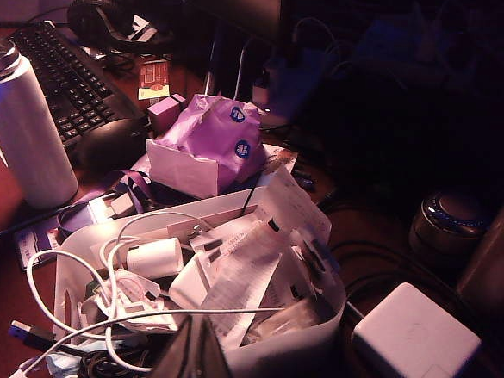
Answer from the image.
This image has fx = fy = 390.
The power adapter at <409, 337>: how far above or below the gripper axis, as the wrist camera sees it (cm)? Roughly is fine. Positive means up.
-22
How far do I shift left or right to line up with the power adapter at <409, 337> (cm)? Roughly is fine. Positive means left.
-16
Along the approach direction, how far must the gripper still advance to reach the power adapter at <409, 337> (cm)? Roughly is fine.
15
